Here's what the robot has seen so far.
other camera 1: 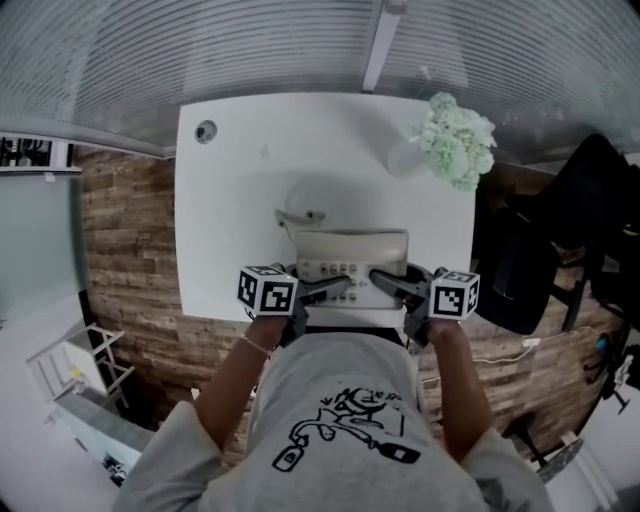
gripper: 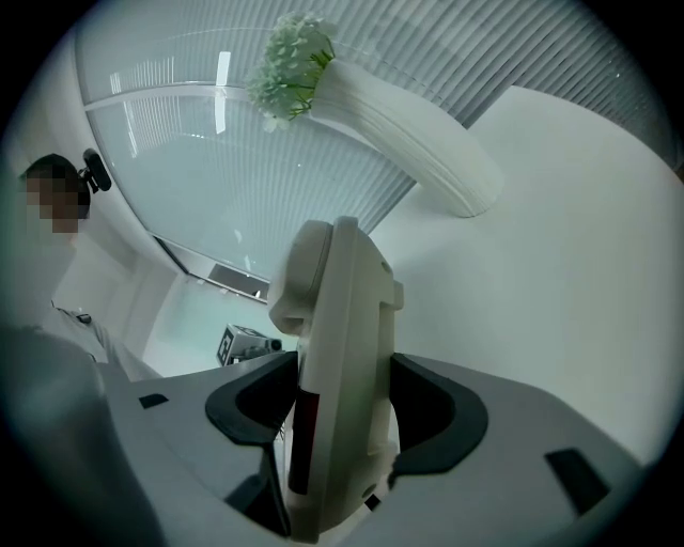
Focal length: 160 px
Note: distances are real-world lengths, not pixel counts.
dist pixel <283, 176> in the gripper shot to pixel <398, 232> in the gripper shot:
383 mm.
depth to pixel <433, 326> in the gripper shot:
180 mm.
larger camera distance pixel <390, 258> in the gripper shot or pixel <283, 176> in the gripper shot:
Pixel <283, 176> in the gripper shot.
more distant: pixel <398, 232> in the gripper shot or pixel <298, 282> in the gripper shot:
Pixel <398, 232> in the gripper shot.
